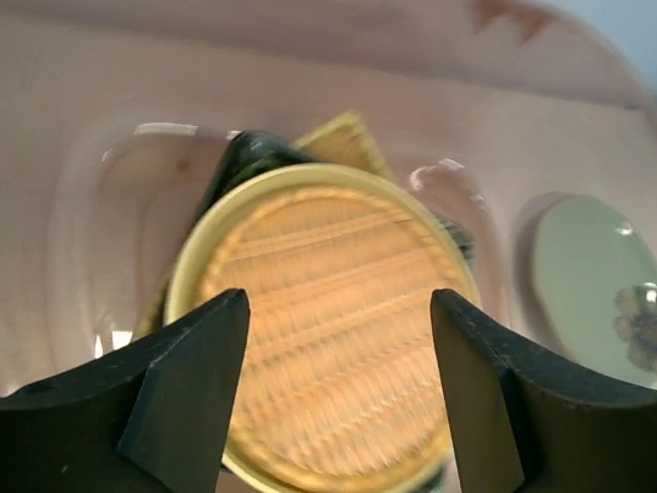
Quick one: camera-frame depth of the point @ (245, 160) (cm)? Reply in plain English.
The image puts the point @ (245, 160) at a depth of 29.5 centimetres.
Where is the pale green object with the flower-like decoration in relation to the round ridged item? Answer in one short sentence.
It is to the right of the round ridged item.
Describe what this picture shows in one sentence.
Two black gripper fingers reach towards a round orange ridged item with a pale yellow rim, which sits over other items in a clear container, with a pale green rounded object off to the right.
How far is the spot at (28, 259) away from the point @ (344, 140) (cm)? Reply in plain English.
A string stretched from the spot at (28, 259) to the point @ (344, 140) would measure 20.7 centimetres.
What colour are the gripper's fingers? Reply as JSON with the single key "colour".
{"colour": "black"}
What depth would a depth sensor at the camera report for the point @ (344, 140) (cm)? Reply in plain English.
The camera is separated from the point @ (344, 140) by 33.1 centimetres.
